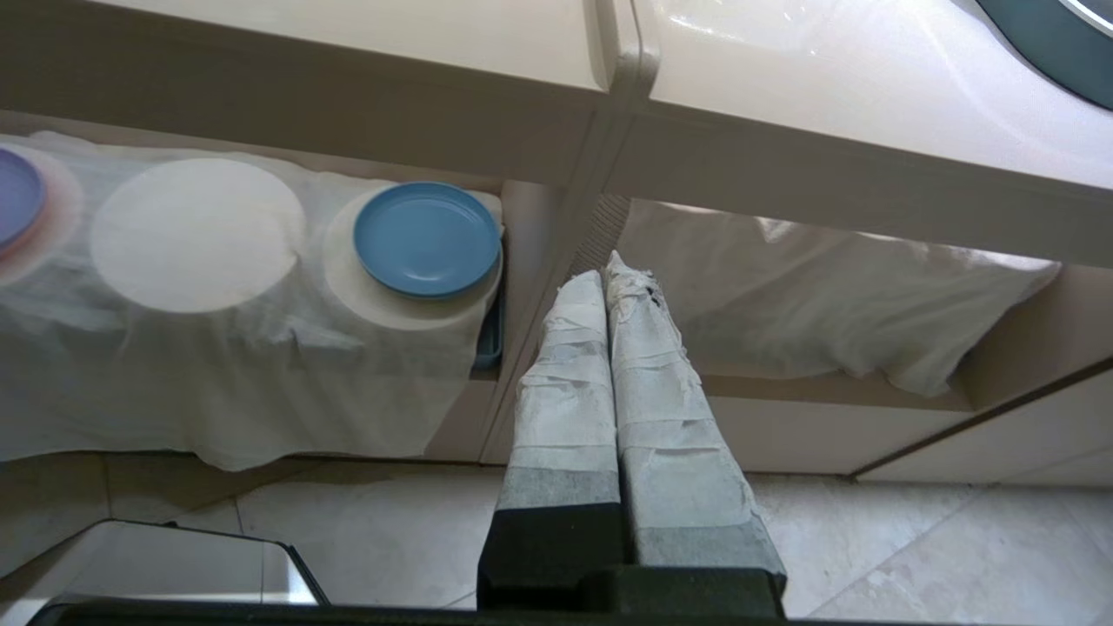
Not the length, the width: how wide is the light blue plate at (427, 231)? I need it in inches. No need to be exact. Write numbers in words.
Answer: Eight inches
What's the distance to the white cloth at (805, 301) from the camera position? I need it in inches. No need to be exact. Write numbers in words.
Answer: Thirty-two inches
